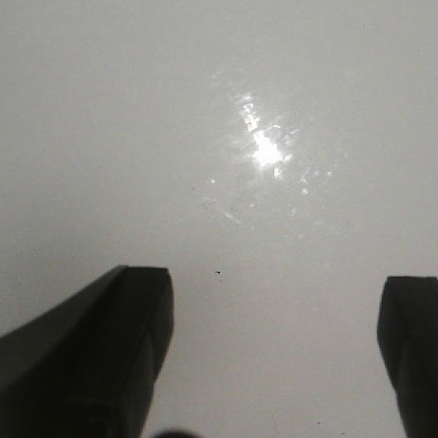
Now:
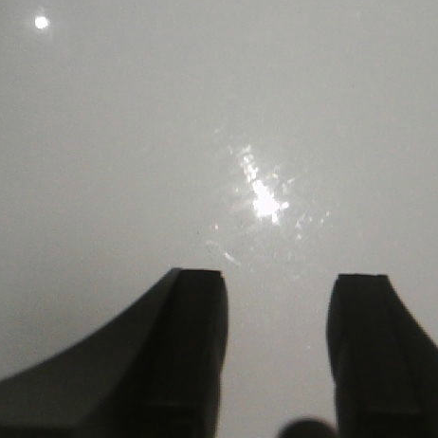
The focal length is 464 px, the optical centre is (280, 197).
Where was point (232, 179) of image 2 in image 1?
[231, 130]
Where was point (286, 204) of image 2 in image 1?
[290, 157]
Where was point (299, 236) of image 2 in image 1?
[304, 191]
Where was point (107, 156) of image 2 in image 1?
[93, 105]
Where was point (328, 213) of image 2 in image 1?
[336, 167]
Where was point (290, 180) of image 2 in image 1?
[294, 131]
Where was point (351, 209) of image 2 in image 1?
[361, 162]
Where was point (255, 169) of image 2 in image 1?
[256, 118]
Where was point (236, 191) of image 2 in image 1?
[235, 142]
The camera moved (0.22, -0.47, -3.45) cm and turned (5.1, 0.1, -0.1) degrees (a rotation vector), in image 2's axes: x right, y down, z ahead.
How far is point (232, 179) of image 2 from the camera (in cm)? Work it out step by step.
Match in image 1: (231, 130)
Lens distortion: small
Without the rotation = (231, 130) rotated by (-5.1, -0.1, 0.1) degrees = (231, 172)
Parallax in y = 172 - 179 = -7 px, too small to triangulate
Depth: about 41.8 cm
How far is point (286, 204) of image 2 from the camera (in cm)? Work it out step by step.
Match in image 1: (290, 157)
Lens distortion: small
Without the rotation = (290, 157) rotated by (-5.1, -0.1, 0.1) degrees = (289, 198)
Parallax in y = 198 - 204 = -6 px, too small to triangulate
Depth: about 40.2 cm
